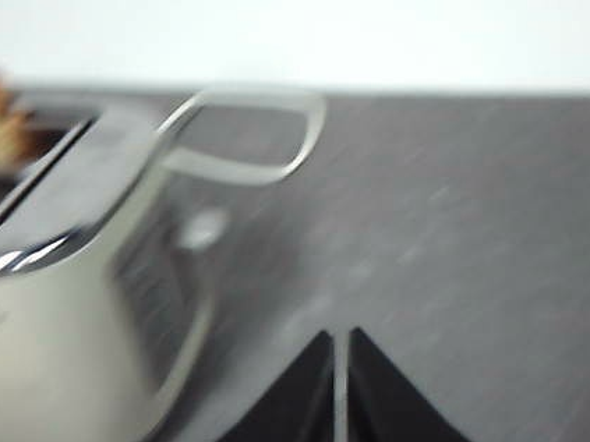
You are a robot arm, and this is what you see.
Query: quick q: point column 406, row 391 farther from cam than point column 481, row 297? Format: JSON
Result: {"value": false}
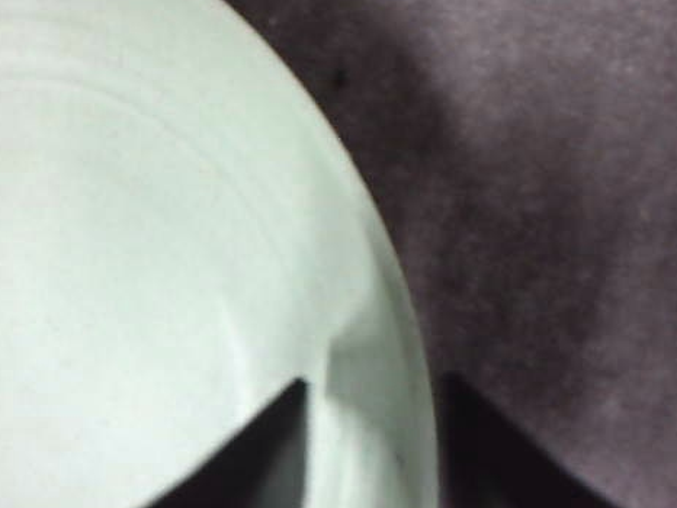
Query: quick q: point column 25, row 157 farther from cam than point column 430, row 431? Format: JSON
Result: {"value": true}
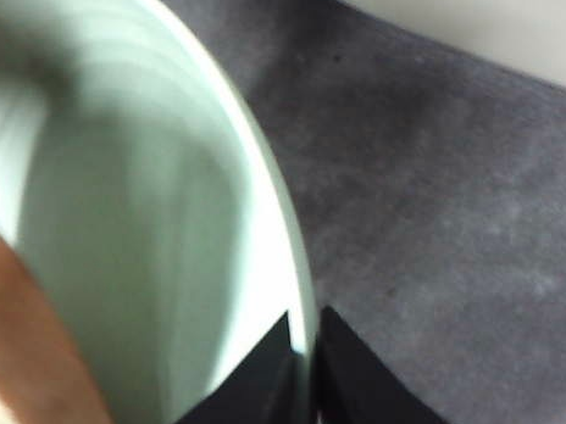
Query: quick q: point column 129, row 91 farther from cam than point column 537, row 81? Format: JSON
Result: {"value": false}
